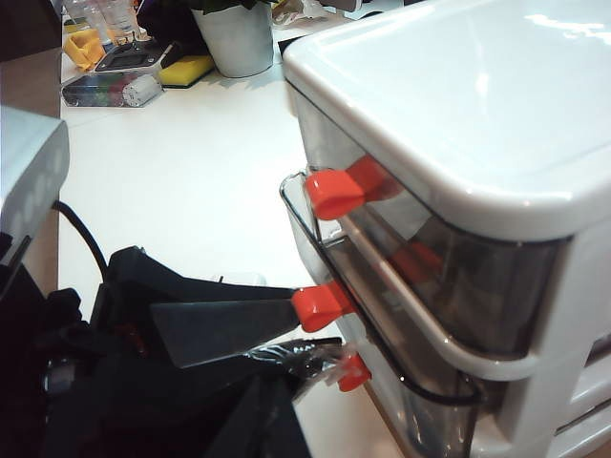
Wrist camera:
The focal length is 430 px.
### Work out whether pixel (517, 100) or pixel (200, 239) is the more distant one.
pixel (200, 239)

### what depth is pixel (452, 229) at
I need it in metres.
0.096

### between pixel (232, 16) and pixel (263, 178) which is further from camera
pixel (232, 16)

